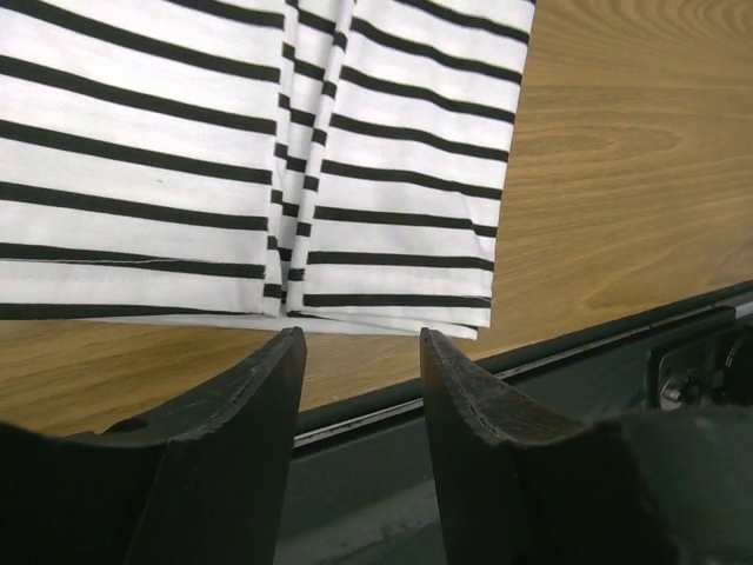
lateral gap from the gripper to the black base rail at pixel [612, 341] ... right: 16.4 cm
forward gap from the gripper tips along the approach axis to the black base rail at pixel [612, 341] ... 8.6 cm
lateral correction for the hem at pixel [394, 318] ... right
the hem at pixel [394, 318] along-axis offset from the gripper tips ... 4.2 cm
